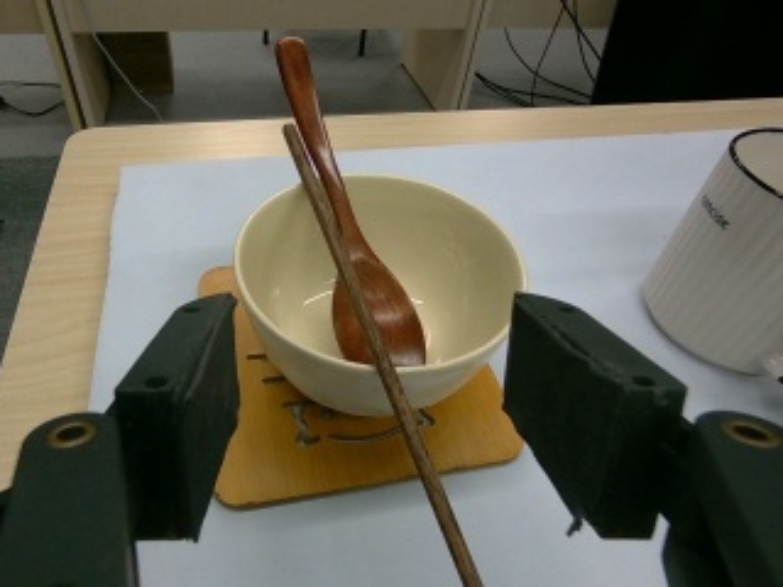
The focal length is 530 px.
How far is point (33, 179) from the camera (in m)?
1.48
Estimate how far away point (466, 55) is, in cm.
168.7
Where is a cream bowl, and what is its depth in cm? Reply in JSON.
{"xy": [439, 243], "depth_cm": 26.5}
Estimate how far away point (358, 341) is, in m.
0.23
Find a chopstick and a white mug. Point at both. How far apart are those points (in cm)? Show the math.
Chopstick: at (314, 189), depth ~ 24.1 cm
White mug: at (747, 284), depth ~ 24.1 cm
Difference across the image ~ 20.3 cm
Depth difference = 24.1 - 24.1 = 0.0 cm
Distance = sqrt(difference across the image**2 + depth difference**2) = sqrt(20.3**2 + 0.0**2) = 20.3 cm
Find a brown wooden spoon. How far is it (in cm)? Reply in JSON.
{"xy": [390, 302], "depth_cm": 24.1}
